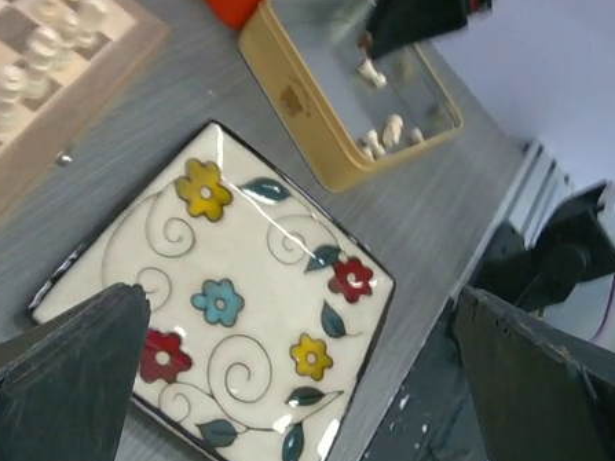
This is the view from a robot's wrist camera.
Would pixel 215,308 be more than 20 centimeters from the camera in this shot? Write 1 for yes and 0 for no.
1
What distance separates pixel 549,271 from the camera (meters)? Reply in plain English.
Pixel 549,271 appears at a camera distance of 0.476 meters.
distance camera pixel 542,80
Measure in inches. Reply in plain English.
Pixel 542,80 has a depth from the camera of 28.8 inches.
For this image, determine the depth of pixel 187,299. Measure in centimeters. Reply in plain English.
The range from the camera to pixel 187,299 is 36.3 centimeters.
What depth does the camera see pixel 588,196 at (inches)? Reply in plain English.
Seen from the camera, pixel 588,196 lies at a depth of 19.0 inches.
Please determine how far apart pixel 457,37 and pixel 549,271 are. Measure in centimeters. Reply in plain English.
The 3D distance between pixel 457,37 and pixel 549,271 comes to 41.3 centimeters.
